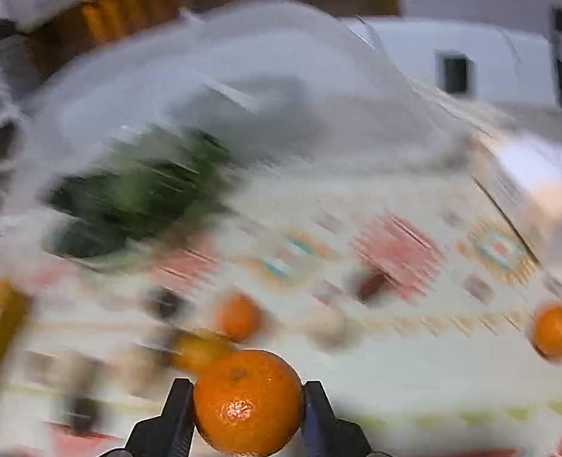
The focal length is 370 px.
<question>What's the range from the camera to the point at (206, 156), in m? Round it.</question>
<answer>0.36</answer>
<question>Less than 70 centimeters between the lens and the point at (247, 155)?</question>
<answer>yes</answer>
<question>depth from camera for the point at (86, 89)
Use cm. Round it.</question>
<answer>49</answer>
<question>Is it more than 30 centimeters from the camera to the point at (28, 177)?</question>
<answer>yes</answer>
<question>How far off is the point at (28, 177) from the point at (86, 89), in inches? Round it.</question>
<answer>7</answer>
